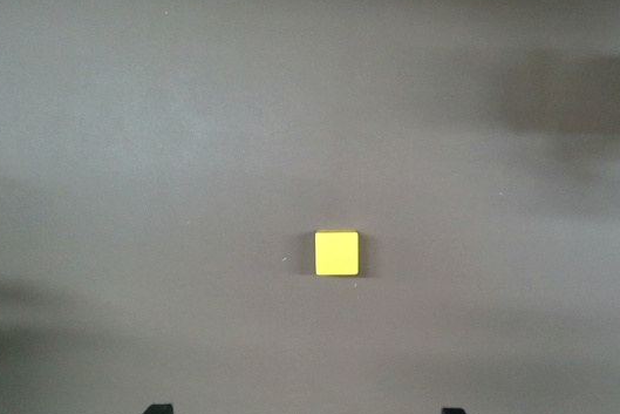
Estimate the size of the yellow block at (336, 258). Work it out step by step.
Physical span ≈ 5.1 cm
Endpoints: (336, 231), (336, 275)
Span in pixels = 275 - 231 = 44 px
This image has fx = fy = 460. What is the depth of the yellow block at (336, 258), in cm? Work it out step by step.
Depth = focal length * physical span / span in pixels = 460 * 5.1 / 44 = 53.3 cm
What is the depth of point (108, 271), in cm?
58.9
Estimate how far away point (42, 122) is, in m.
0.566
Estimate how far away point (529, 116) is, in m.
0.554
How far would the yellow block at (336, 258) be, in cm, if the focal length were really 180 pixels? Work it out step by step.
Depth = focal length * physical span / span in pixels = 180 * 5.1 / 44 = 20.9 cm
